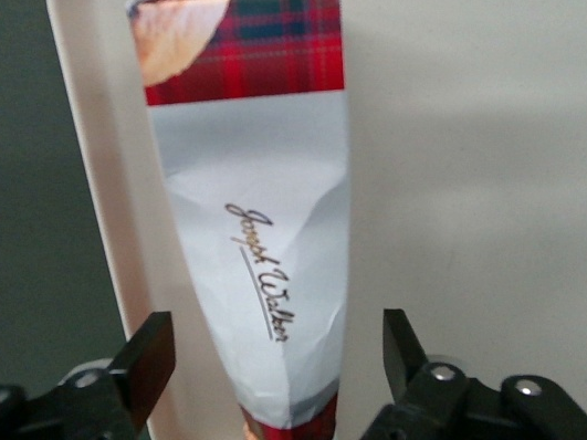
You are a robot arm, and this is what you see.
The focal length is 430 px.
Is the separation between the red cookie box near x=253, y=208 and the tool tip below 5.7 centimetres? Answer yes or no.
no

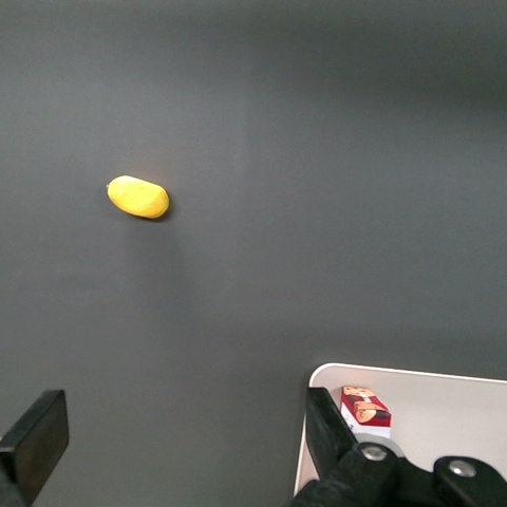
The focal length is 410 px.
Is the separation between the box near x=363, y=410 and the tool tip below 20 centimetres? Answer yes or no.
no

